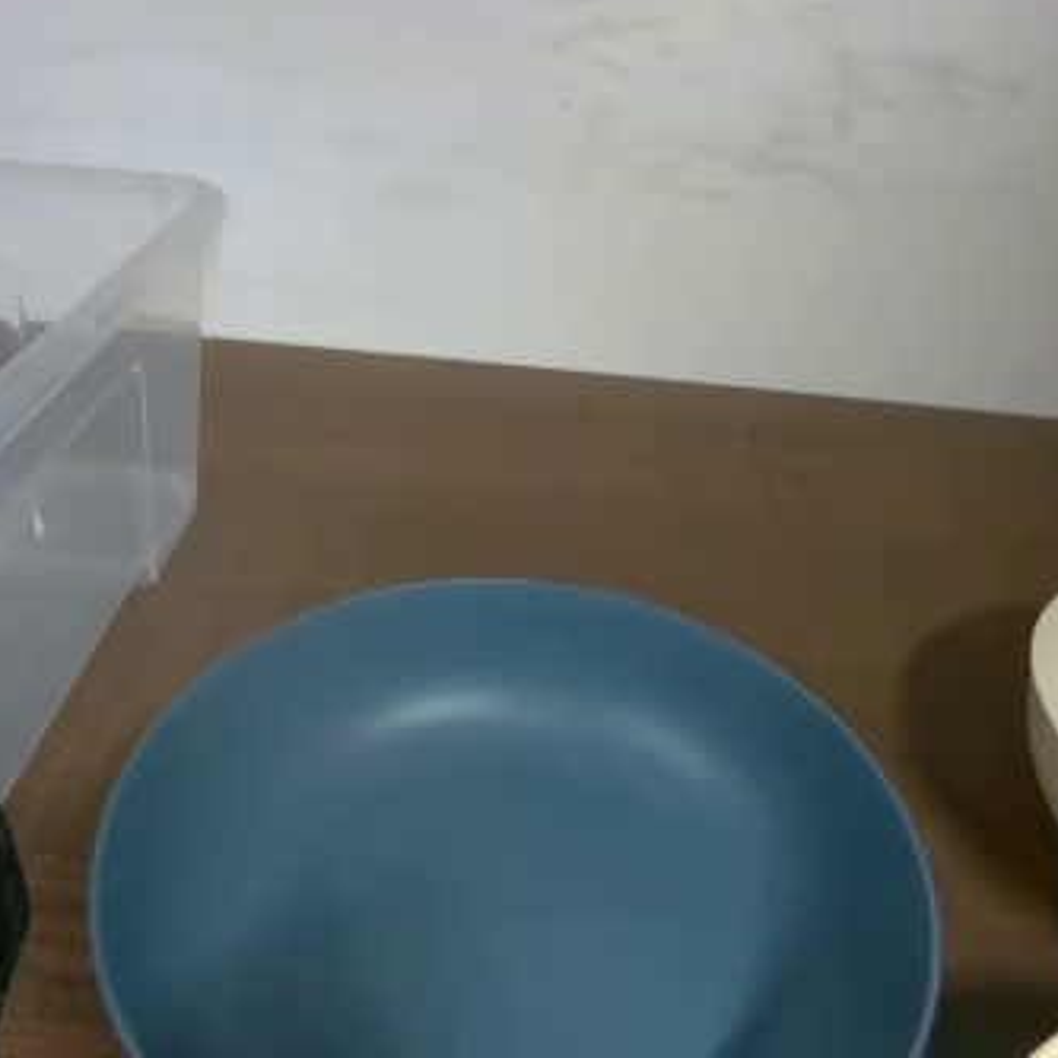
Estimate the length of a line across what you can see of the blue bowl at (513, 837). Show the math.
Actual span ~ 20.4 cm
Opposite edges: (103, 818), (910, 818)
Apparent span = 910 - 103 = 807 px
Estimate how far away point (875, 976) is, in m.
0.246
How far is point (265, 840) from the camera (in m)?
0.302
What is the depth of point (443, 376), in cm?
60.5
